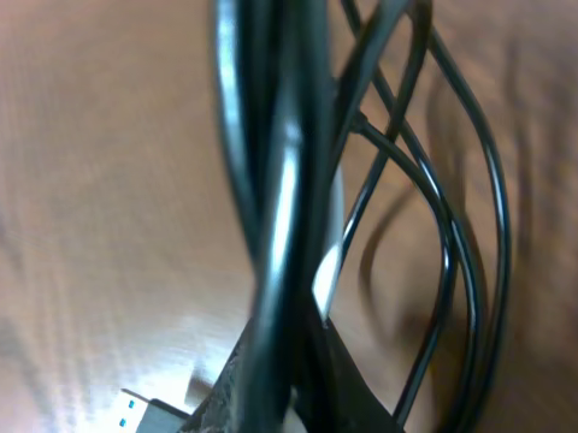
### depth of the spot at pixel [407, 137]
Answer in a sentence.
It's about 6.7 inches away.

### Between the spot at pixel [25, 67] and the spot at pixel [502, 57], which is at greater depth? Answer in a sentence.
The spot at pixel [25, 67] lies farther out.

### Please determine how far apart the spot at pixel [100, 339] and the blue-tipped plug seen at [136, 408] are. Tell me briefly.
Estimated: 1.4 inches.

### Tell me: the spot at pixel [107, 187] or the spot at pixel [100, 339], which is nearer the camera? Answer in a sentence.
Pretty sure it's the spot at pixel [100, 339].

